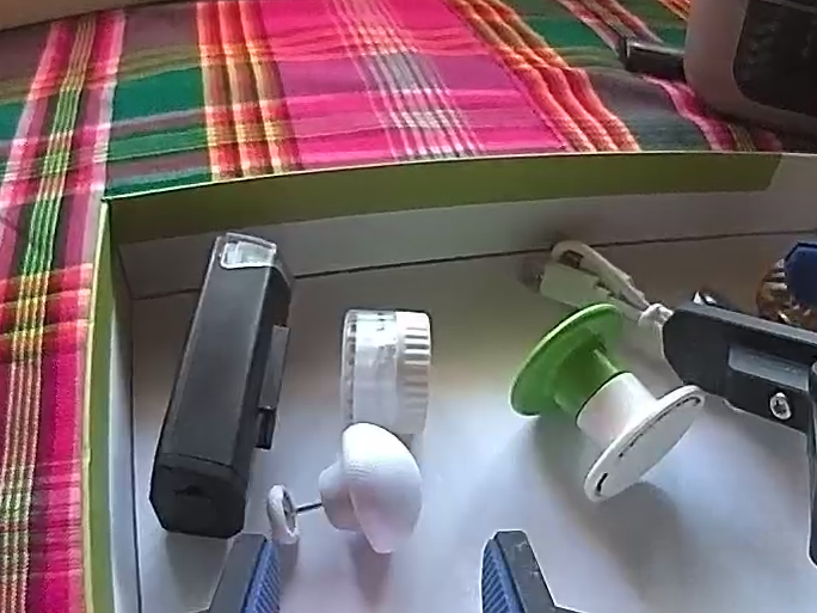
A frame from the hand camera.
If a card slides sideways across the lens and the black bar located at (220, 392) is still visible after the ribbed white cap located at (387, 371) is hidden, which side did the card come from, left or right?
Right.
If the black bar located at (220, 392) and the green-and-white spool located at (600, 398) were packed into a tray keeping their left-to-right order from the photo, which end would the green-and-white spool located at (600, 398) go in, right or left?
Right.
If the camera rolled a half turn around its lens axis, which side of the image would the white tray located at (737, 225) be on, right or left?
Left.
